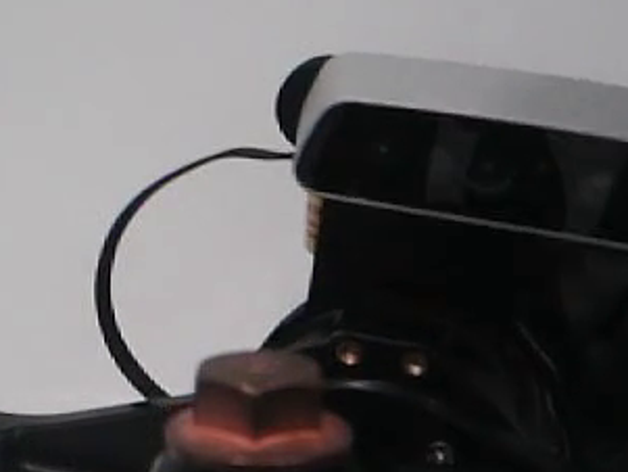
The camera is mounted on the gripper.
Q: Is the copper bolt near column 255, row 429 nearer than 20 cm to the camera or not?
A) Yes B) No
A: A)
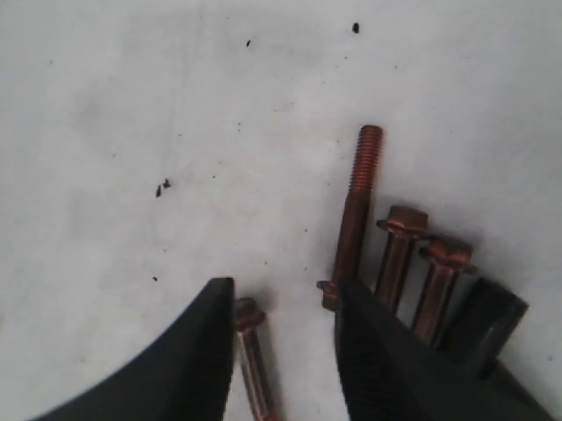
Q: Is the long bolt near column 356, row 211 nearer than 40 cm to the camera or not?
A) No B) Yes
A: B)
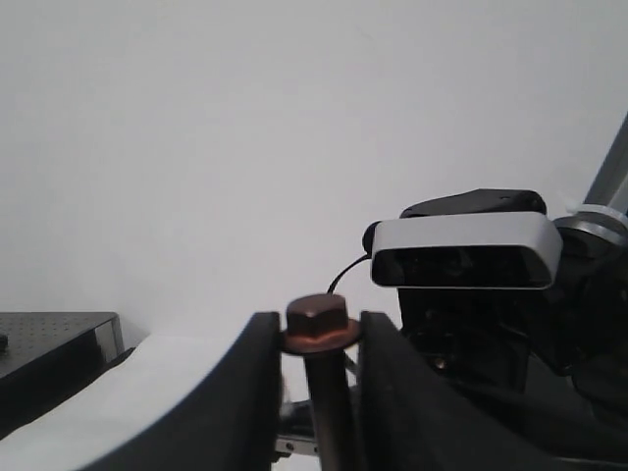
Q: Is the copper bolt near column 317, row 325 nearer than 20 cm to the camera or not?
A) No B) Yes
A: B)
